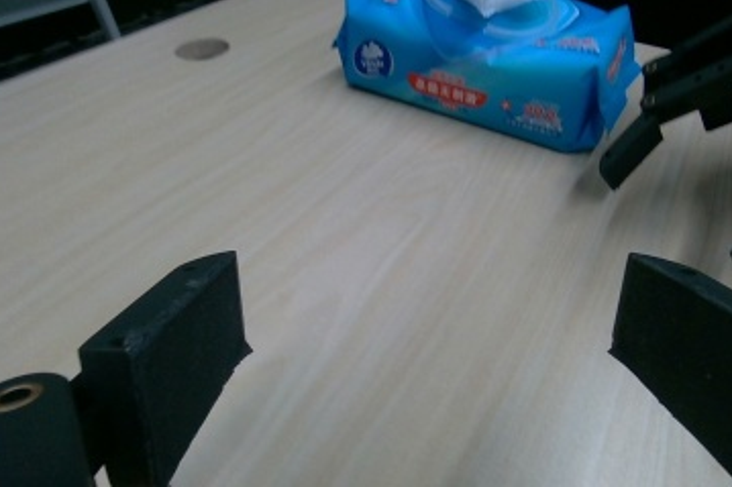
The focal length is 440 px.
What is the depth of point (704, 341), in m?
0.075
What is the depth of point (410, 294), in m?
0.221
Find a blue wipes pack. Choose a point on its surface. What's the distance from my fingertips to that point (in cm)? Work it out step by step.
Where the fingertips would meet: at (427, 272), depth ≈ 11.4 cm
Blue wipes pack: at (523, 68), depth ≈ 28.0 cm
Ahead = object depth − fingertip depth = 28.0 − 11.4 = 16.6 cm
Right of the fingertips ≈ 7.5 cm
Down from the fingertips ≈ -11.8 cm
Total distance = √(ahead² + right² + down²) = √(16.6² + 7.5² + (-11.8)²) = 21.7 cm
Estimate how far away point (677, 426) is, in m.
0.177
